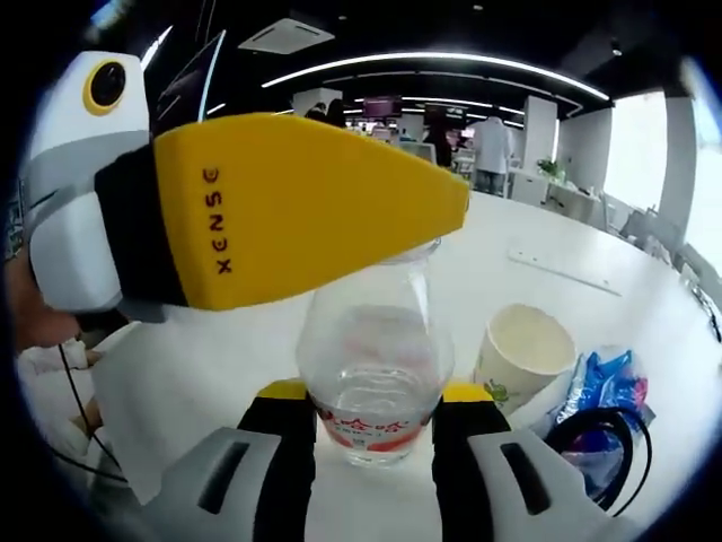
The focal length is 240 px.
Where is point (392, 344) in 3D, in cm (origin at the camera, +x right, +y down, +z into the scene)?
(0.6, 2.1, 7.2)

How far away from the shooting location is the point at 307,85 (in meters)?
4.01

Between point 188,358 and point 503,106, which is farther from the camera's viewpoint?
point 503,106

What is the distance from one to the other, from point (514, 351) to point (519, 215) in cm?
65.7

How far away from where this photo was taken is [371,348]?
7.1 centimetres

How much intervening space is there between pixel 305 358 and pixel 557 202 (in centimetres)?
427.8

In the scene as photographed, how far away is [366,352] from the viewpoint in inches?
2.81

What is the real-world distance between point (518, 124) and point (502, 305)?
581.8 centimetres

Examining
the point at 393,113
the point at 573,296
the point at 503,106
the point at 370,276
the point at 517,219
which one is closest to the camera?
the point at 370,276

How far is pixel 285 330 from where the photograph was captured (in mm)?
238

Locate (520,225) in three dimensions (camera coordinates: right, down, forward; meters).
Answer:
(0.410, -0.138, 0.557)

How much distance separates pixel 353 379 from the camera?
0.07 m

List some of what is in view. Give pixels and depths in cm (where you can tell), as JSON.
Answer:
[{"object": "paper cup", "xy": [521, 352], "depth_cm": 15.2}, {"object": "worktop", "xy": [587, 294]}]

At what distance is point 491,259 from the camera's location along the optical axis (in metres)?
0.38

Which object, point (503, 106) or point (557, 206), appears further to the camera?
point (503, 106)

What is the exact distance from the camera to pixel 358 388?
71 mm

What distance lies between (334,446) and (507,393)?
12.4 centimetres

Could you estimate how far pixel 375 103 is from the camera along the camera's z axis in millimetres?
2691
